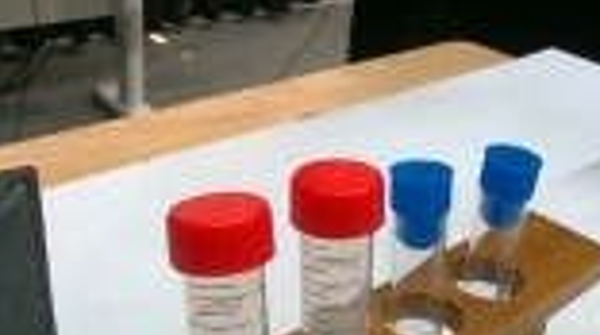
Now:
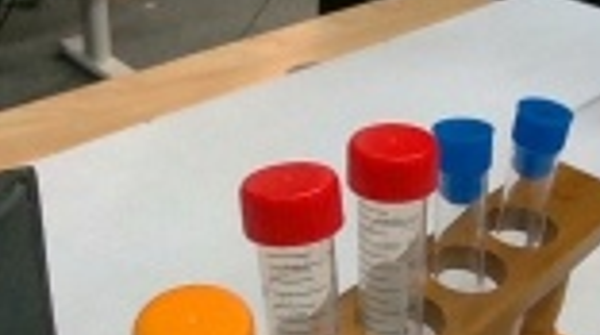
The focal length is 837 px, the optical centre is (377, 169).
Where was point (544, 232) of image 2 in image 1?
[512, 285]
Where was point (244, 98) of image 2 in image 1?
[246, 142]
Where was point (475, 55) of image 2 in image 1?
[484, 112]
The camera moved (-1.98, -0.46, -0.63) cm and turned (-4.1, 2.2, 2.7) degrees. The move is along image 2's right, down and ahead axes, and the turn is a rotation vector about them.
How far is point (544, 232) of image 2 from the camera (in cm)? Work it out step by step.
Match in image 1: (512, 285)
Lens distortion: small
Without the rotation = (512, 285) rotated by (4.1, -2.2, -2.7) degrees = (482, 218)
Disparity in x = 482 - 544 = -62 px
Pixels from centre = 482 - 377 = 105 px
Depth = (focal length · move right - pixels from centre · move ahead) / disparity = (837 · (-1.98) - 105 · (-0.63)) / (-62) = (-1657.26 - (-66.15)) / (-62) = -1591.11 / (-62) = 25.7 cm
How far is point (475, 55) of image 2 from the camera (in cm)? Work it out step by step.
Match in image 1: (484, 112)
Lens distortion: small
Without the rotation = (484, 112) rotated by (4.1, -2.2, -2.7) degrees = (448, 48)
Disparity in x = 448 - 475 = -27 px
Pixels from centre = 448 - 377 = 71 px
Depth = (focal length · move right - pixels from centre · move ahead) / disparity = (837 · (-1.98) - 71 · (-0.63)) / (-27) = (-1657.26 - (-44.73)) / (-27) = -1612.53 / (-27) = 59.7 cm
